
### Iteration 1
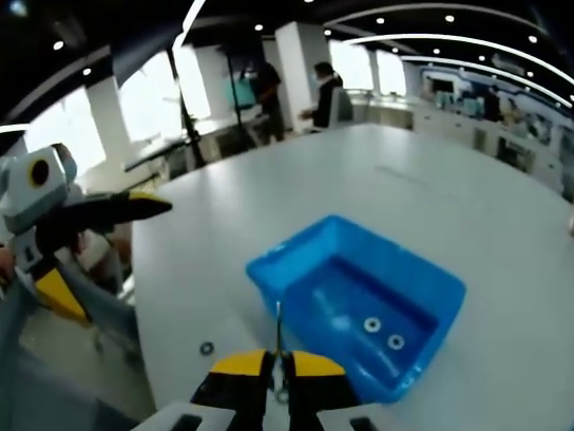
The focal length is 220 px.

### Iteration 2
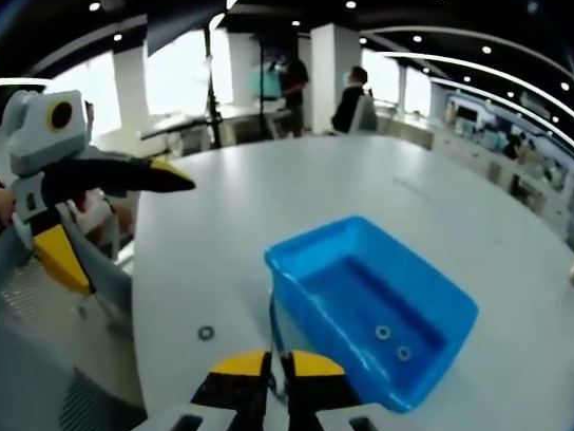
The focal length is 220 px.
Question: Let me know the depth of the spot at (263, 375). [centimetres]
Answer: 6.9

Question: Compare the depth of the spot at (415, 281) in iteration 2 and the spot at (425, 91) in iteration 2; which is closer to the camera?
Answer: spot at (415, 281) in iteration 2

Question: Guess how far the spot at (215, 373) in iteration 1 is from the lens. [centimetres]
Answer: 6.7

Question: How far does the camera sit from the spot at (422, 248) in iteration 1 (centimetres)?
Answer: 26.3

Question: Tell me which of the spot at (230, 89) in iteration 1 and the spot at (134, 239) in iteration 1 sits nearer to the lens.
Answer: spot at (134, 239) in iteration 1

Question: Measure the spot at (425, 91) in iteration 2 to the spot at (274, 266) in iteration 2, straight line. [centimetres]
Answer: 672.0

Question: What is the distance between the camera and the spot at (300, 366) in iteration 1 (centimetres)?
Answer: 7.8

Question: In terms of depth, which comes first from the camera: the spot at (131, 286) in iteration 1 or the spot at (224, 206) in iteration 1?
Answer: spot at (224, 206) in iteration 1

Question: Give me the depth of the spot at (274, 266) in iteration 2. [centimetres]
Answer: 17.9

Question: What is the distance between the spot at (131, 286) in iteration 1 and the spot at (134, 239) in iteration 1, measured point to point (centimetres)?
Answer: 84.0

